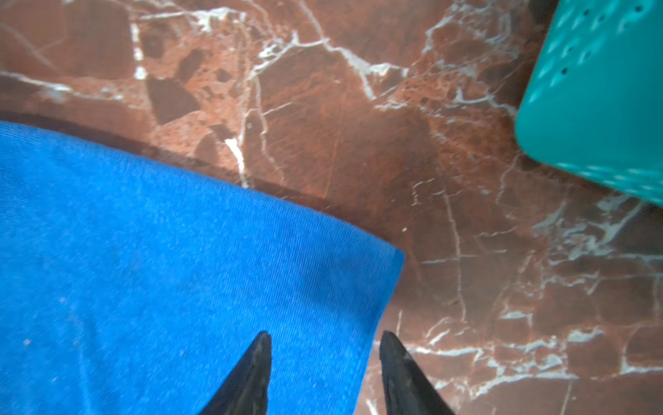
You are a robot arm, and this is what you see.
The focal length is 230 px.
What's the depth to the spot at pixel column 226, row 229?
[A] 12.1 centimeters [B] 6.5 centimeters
A
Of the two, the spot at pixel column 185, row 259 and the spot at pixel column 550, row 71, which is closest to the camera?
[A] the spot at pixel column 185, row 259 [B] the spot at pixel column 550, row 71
B
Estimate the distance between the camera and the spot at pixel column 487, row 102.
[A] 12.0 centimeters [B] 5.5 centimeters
A
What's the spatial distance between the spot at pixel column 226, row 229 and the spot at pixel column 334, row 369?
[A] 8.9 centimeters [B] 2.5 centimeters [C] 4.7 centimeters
A
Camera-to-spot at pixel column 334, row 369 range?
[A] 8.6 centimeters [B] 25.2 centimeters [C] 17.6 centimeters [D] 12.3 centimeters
D
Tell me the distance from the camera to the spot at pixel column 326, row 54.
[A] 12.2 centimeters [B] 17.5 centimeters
A
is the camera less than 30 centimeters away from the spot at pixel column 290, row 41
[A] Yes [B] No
A
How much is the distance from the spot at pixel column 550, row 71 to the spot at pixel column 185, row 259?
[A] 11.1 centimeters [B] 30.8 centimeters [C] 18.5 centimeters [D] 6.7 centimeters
C
